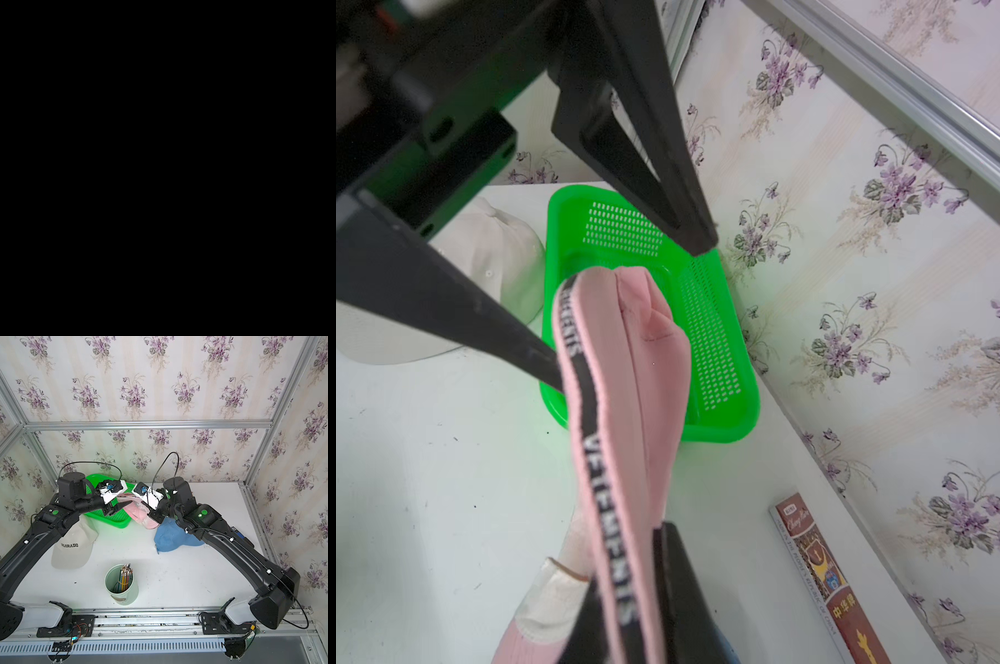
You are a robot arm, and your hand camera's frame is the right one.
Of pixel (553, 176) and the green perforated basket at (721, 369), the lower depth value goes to the green perforated basket at (721, 369).
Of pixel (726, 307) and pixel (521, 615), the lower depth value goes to pixel (521, 615).
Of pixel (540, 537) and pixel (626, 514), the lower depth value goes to pixel (626, 514).
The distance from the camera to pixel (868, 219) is 0.508 m.
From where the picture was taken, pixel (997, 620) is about 0.484 m away.
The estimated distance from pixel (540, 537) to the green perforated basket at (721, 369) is 0.292 m.
